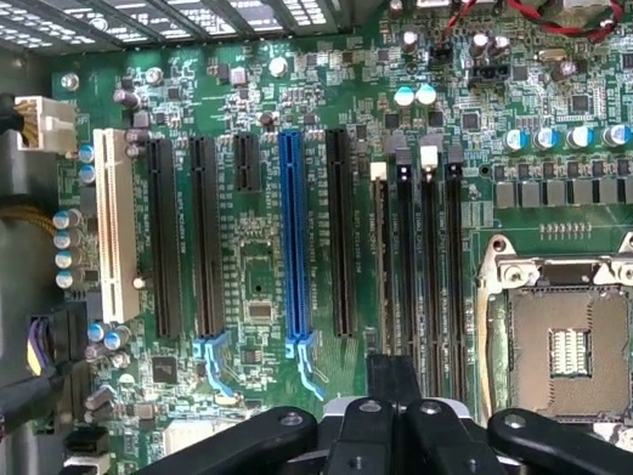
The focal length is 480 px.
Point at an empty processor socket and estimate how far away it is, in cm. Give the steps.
Position in the image: (567, 344)
Endpoints: (512, 354), (629, 354)
Span in pixels = 629 - 512 = 117 px
Real span ≈ 4.9 cm
Depth = focal length · real span / span in pixels = 480 · 4.9 / 117 = 20.1 cm
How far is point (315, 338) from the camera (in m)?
0.214
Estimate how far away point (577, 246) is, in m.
0.204
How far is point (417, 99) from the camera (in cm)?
20.3
